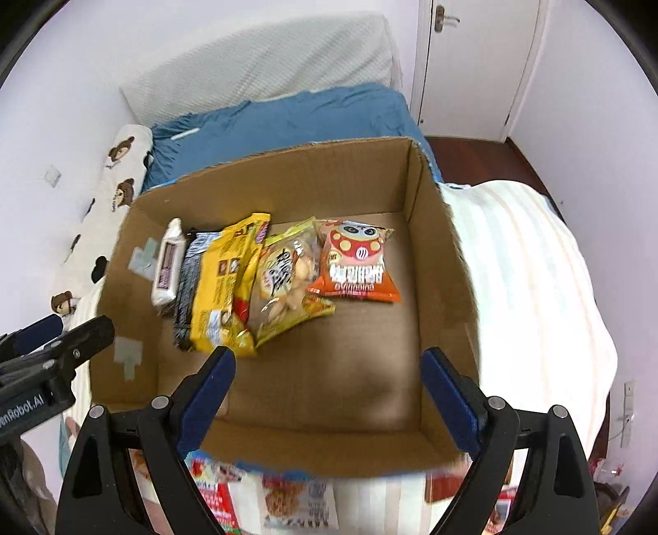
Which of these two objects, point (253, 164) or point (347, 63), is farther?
point (347, 63)

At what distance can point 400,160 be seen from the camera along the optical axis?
0.210 metres

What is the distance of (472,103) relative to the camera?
1214 millimetres

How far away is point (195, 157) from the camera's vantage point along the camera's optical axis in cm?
94.3

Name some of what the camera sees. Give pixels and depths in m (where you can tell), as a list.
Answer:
- open cardboard box [435, 255]: 0.189 m
- door [464, 66]

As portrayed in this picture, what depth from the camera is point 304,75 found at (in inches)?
39.63

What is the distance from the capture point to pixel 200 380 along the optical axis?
78 millimetres

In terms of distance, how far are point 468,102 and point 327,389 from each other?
6.190 feet

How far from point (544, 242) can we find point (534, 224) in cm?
2.7

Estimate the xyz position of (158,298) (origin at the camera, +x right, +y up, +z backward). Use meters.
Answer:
(-0.188, -0.022, -0.235)

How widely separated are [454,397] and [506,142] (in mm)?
2293

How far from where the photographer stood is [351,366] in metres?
0.231

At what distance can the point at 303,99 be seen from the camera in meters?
1.028

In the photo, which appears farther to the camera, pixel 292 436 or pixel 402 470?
pixel 292 436

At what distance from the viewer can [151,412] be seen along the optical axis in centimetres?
5.7

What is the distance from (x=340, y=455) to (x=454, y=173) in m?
1.643

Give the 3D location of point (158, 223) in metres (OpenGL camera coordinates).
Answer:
(-0.229, 0.075, -0.283)

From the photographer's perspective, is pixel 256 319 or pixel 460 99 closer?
pixel 256 319
